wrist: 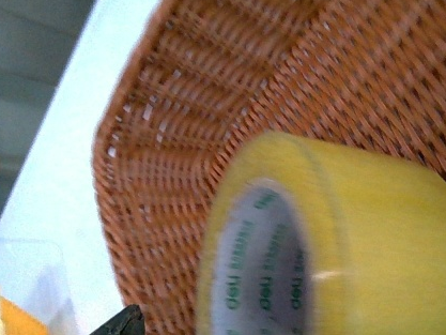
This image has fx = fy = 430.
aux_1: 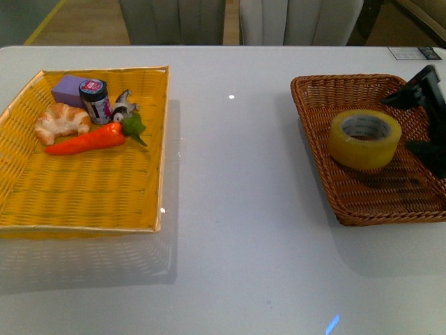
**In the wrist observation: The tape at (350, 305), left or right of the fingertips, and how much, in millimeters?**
right by 6mm

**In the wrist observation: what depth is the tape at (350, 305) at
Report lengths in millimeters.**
93mm

